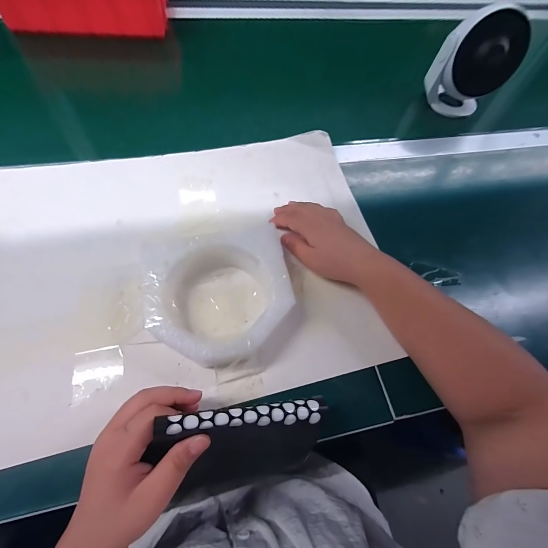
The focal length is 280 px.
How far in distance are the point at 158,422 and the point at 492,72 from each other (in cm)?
66.2

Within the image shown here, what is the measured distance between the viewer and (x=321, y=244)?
30.9 centimetres

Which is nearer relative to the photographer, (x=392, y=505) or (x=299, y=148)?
(x=299, y=148)

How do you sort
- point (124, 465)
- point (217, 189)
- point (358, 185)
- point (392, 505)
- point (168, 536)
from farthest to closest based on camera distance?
point (392, 505)
point (358, 185)
point (217, 189)
point (168, 536)
point (124, 465)

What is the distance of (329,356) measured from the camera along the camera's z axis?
293mm

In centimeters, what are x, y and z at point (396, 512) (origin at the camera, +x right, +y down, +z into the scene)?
(35.6, 70.0, 77.8)

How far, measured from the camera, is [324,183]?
16.04 inches

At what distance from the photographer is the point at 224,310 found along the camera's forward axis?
0.305 meters

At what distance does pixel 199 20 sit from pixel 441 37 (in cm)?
49.1

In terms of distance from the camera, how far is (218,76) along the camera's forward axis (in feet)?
2.398

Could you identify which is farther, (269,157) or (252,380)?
(269,157)

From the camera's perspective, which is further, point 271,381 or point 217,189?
point 217,189

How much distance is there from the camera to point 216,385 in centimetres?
26.4

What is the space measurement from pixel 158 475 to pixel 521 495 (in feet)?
0.789

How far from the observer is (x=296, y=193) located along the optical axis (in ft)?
1.304

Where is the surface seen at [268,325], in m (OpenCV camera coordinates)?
(-0.006, 0.051, 0.263)

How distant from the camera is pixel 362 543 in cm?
22.2

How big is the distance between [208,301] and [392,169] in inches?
13.48

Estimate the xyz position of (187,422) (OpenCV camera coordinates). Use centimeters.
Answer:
(-6.1, 10.5, 18.6)

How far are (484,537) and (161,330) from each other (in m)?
0.280

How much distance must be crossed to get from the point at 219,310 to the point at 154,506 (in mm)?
176

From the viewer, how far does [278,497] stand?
294 mm

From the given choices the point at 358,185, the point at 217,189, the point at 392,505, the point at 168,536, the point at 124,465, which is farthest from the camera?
the point at 392,505
